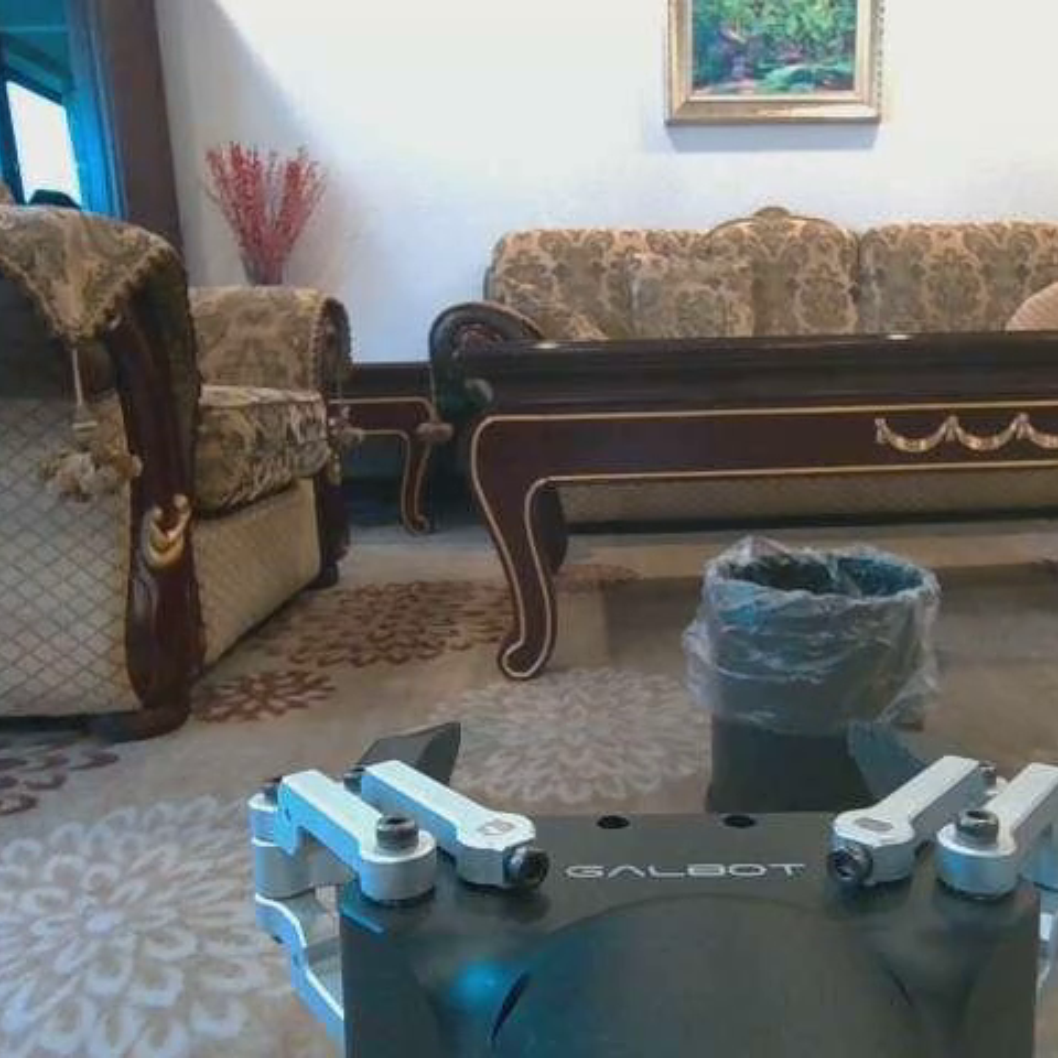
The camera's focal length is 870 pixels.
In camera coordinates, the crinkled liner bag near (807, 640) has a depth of 795 mm.
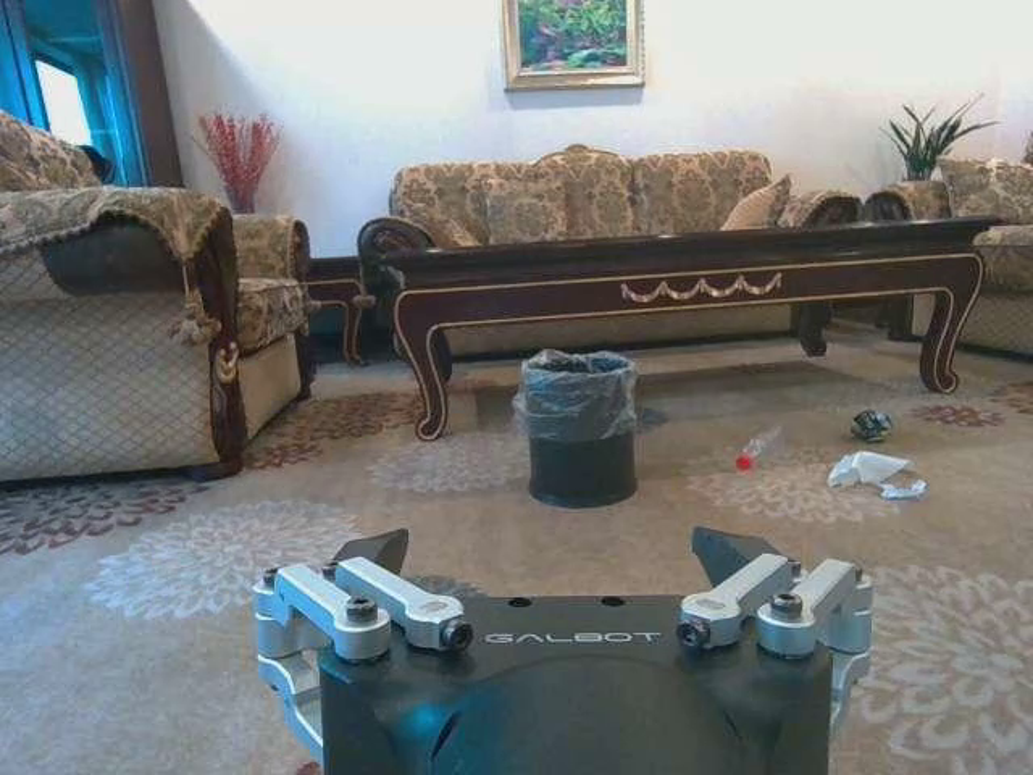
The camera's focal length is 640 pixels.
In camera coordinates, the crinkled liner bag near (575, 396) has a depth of 1206 mm.
